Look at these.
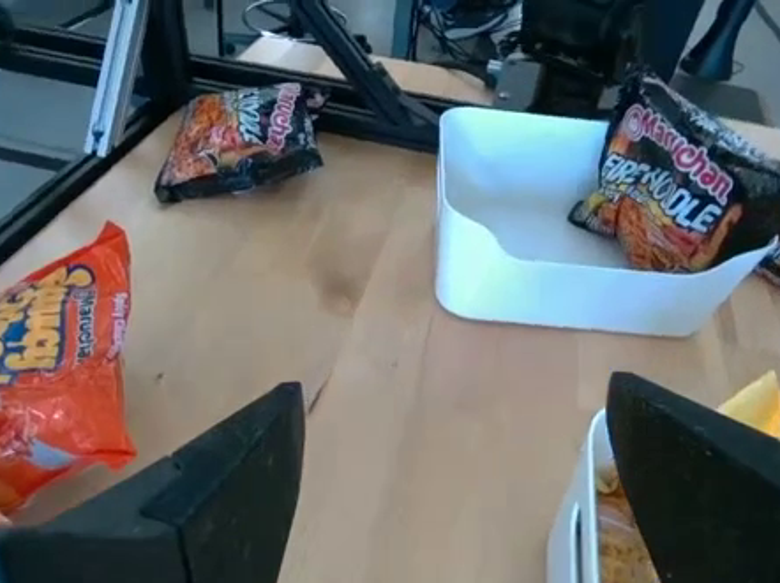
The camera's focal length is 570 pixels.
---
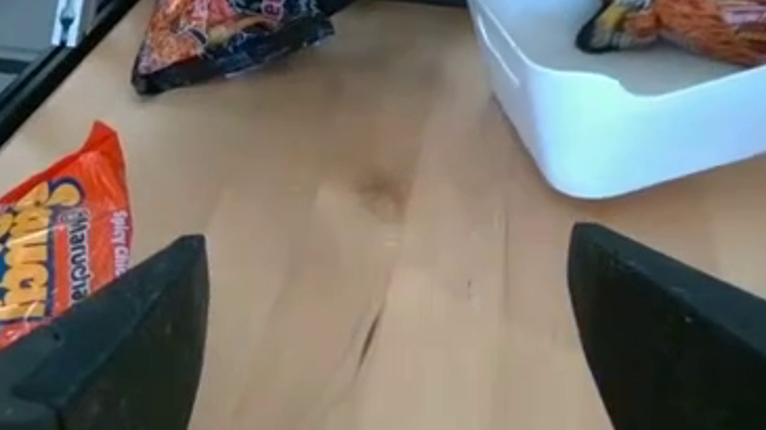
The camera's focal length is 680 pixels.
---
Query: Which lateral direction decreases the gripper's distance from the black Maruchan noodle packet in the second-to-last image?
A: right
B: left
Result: B
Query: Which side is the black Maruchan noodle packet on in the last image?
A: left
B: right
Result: A
